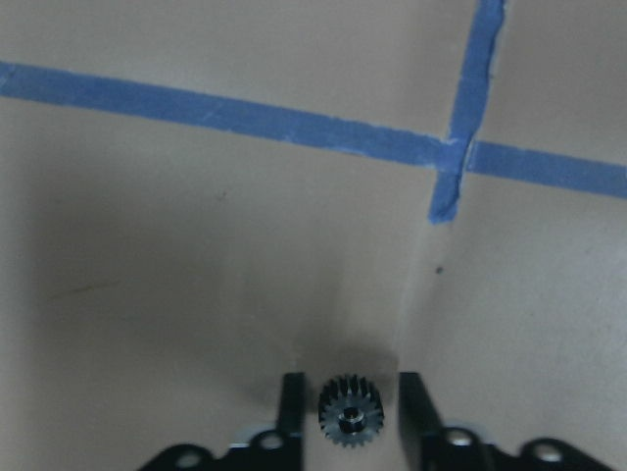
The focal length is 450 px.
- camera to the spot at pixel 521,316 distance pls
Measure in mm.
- 154 mm
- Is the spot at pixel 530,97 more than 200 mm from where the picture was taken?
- nope
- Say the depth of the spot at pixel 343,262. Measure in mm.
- 149 mm
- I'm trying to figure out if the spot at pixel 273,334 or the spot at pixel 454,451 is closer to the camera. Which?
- the spot at pixel 454,451
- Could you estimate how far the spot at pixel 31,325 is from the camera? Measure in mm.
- 152 mm
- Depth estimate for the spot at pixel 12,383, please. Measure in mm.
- 156 mm
